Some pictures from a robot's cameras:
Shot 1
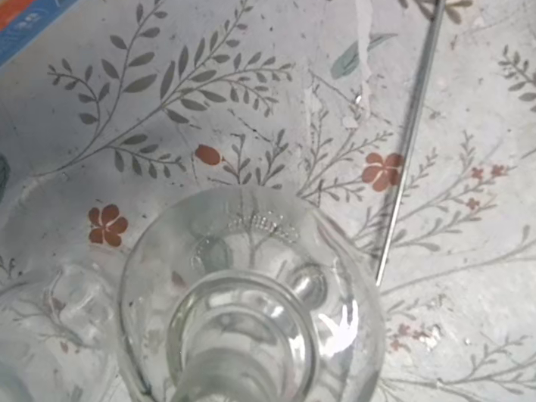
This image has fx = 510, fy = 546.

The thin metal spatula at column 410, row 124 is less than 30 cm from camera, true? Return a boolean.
True
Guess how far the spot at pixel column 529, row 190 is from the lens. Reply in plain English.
Around 18.3 cm.
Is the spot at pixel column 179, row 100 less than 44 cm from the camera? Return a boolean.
True
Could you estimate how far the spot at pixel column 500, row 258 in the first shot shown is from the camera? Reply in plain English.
That's 18.7 cm.
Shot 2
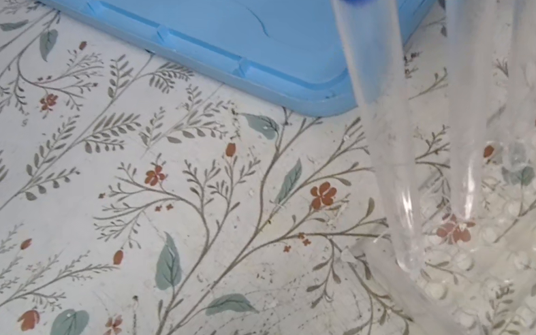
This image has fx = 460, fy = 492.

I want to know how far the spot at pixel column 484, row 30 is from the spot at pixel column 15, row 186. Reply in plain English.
Close to 29.8 cm.
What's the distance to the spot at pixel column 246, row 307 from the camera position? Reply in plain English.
Depth: 23.4 cm.
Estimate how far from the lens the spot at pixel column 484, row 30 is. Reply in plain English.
About 13.3 cm from the camera.
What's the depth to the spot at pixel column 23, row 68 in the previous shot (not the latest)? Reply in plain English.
18.2 cm.
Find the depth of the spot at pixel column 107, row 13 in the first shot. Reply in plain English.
17.7 cm, roughly.
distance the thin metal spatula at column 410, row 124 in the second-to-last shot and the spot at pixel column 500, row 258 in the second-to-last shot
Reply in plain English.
5.3 cm or so.
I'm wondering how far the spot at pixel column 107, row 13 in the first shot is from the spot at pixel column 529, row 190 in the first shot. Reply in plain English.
About 15.8 cm, straight-line.
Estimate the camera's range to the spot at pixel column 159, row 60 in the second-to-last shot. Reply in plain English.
Approximately 18.0 cm.
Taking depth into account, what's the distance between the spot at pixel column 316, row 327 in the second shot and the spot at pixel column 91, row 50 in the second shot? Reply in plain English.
It's about 26.8 cm.
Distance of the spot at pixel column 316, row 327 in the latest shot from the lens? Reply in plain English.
About 21.6 cm.
